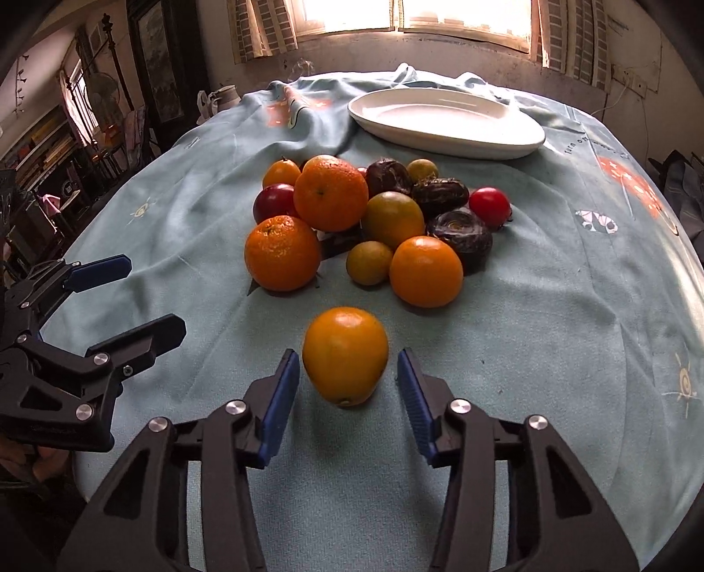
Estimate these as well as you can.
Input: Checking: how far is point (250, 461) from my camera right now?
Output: About 0.061 m
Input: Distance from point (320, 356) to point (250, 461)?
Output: About 0.050 m
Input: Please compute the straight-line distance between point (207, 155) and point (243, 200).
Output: About 0.166 m
